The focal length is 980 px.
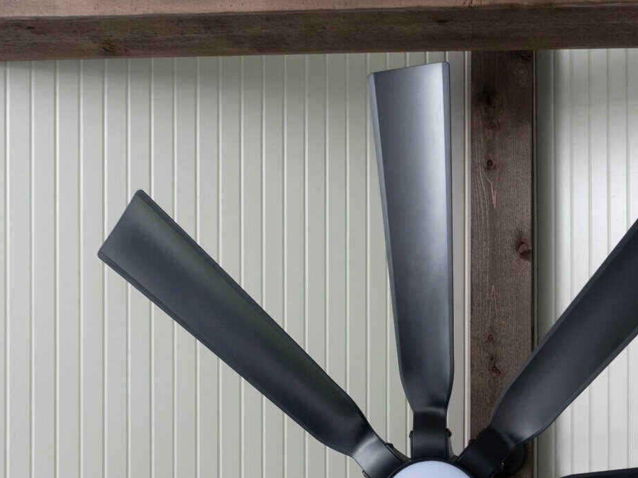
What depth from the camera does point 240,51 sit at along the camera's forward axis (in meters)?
2.13

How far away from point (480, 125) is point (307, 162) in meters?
0.47

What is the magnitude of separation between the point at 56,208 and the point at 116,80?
1.15ft

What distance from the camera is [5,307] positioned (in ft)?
7.45

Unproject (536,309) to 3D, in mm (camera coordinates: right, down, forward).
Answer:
(589, 191, 2634)

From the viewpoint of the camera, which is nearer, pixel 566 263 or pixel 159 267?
pixel 159 267

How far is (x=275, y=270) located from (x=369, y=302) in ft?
0.96

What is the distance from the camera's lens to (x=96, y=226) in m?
2.37

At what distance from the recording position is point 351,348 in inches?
103

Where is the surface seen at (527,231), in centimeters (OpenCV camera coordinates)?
(55, -2, 259)

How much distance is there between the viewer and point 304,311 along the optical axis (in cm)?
256

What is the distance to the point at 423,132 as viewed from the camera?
156 centimetres

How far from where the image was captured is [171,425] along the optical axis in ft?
7.88

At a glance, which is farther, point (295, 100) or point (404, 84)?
point (295, 100)

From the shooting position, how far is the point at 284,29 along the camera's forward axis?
1948mm

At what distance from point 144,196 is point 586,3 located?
2.82 feet

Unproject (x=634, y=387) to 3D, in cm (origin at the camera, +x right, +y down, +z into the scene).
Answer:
(81, 38, 246)

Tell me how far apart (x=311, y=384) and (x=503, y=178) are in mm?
1227

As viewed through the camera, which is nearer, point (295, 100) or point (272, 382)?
point (272, 382)

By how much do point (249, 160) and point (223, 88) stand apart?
0.64ft

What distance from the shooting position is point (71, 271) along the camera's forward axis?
2339 millimetres
